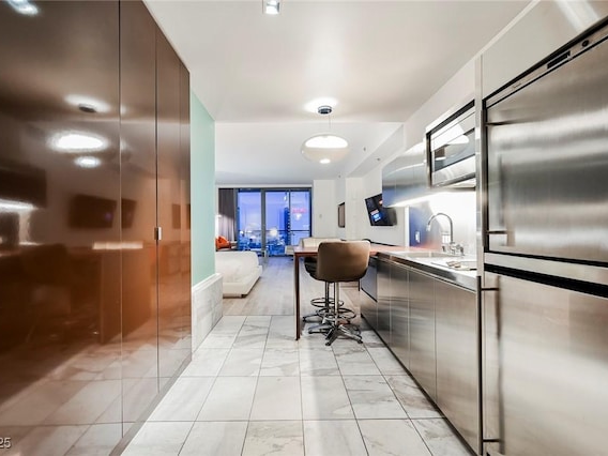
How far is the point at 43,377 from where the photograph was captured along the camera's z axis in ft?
3.53

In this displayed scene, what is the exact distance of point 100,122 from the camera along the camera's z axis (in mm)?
1421

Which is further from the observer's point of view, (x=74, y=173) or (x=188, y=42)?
(x=188, y=42)

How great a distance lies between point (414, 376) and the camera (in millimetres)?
2372

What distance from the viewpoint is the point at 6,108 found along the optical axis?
3.06 ft

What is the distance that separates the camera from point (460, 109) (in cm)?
212

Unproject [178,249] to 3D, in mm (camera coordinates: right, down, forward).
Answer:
(-979, 170, 2501)

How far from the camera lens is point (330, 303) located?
4550mm

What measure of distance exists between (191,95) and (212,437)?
276 cm

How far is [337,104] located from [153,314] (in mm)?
2656

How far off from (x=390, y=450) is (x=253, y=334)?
209 cm

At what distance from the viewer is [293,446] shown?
168 cm

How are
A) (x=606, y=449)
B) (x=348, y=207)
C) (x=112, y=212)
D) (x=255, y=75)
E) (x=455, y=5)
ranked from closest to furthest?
1. (x=606, y=449)
2. (x=112, y=212)
3. (x=455, y=5)
4. (x=255, y=75)
5. (x=348, y=207)

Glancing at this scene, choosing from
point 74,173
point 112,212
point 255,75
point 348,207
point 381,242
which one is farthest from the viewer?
point 348,207

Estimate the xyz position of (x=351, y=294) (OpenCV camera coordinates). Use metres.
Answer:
(0.79, 1.12, 5.52)

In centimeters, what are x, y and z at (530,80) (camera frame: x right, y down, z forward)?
(84, -55, 124)

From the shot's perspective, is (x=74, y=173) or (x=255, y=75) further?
(x=255, y=75)

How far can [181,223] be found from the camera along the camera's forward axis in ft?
8.51

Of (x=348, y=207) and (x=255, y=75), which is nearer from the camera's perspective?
(x=255, y=75)

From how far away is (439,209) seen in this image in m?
3.43

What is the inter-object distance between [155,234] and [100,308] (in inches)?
28.2

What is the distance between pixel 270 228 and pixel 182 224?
385 inches

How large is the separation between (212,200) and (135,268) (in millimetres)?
2261
